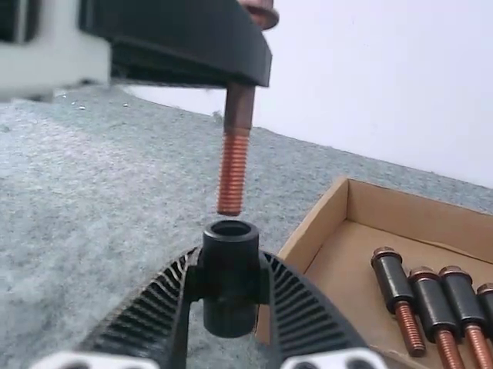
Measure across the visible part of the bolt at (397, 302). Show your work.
Physical span ≈ 1.6 cm
Endpoints: (387, 306), (414, 297)
Span in pixels = √((414 − 387)² + (306 − 297)²) = 28 px
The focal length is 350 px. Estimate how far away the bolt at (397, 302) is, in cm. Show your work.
Depth = focal length × physical span ÷ span in pixels = 350 × 1.6 ÷ 28 = 20.0 cm
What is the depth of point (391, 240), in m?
0.281
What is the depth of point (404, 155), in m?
0.424
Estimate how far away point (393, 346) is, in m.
0.193
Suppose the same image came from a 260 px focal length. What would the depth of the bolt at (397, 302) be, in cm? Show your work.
Depth = focal length × physical span ÷ span in pixels = 260 × 1.6 ÷ 28 = 14.9 cm
